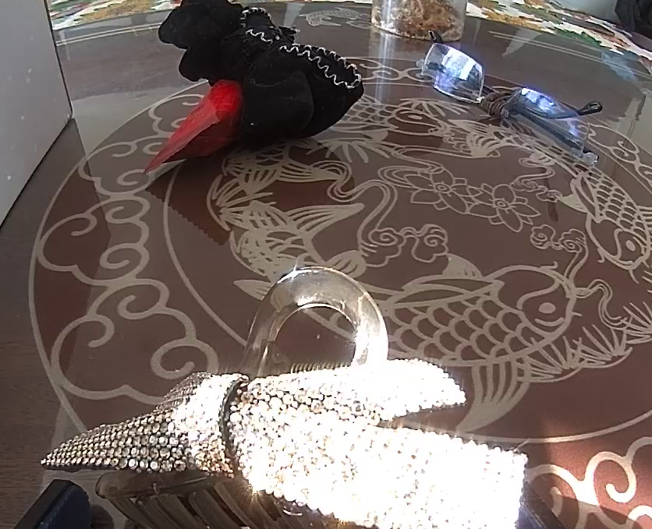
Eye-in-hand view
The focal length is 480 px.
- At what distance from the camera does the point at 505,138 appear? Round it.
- Roughly 25 centimeters
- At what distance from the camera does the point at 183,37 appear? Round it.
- Roughly 20 centimeters
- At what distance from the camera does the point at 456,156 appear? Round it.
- Roughly 23 centimeters
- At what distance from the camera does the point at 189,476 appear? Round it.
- Roughly 7 centimeters
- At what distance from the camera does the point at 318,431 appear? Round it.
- Roughly 8 centimeters
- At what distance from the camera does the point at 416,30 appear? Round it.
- Roughly 37 centimeters
